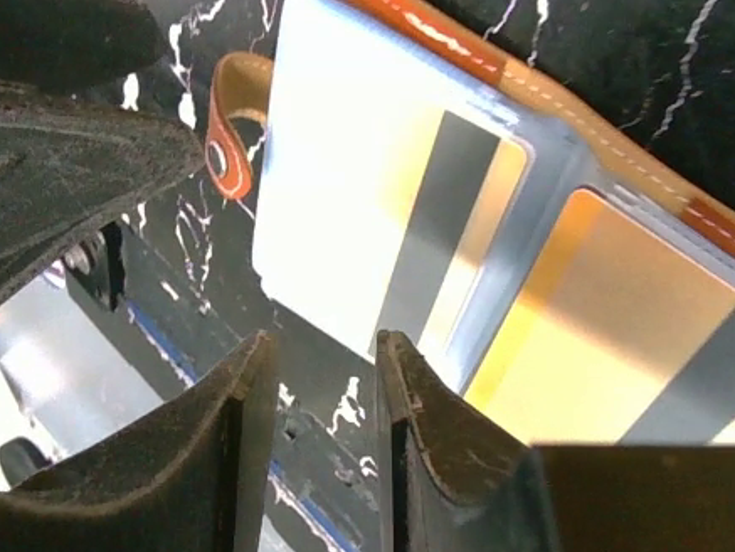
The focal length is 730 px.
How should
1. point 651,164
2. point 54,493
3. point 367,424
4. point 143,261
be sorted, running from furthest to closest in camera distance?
point 143,261, point 367,424, point 651,164, point 54,493

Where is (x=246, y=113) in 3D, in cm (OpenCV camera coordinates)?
(-3.6, -4.8, 21.5)

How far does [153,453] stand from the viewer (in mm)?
82

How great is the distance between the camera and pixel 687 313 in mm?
134

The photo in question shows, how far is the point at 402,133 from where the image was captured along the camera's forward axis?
160 millimetres

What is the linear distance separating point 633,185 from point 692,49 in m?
0.025

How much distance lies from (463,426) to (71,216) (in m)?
0.093

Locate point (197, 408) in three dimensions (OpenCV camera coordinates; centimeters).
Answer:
(-2.3, 1.8, 9.9)

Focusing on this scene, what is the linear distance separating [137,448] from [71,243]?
0.074m

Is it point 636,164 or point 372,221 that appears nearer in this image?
point 636,164

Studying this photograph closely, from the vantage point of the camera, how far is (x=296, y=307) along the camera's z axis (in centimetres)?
22.2

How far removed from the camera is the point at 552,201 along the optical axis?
0.143 m

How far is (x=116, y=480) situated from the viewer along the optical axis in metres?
0.073

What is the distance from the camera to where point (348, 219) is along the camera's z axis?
0.186 m

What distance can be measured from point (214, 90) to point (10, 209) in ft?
0.318

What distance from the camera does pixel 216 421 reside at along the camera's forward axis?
94 mm

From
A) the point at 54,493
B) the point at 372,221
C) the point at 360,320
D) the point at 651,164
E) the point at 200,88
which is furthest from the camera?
the point at 200,88

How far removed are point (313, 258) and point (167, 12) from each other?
0.090 meters

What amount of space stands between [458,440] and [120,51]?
13.1 centimetres

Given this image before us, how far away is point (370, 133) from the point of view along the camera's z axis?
0.542ft

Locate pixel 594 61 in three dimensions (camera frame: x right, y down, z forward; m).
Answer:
(0.041, -0.039, 0.132)

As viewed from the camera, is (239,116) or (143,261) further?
(143,261)

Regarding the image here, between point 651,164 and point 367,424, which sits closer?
point 651,164
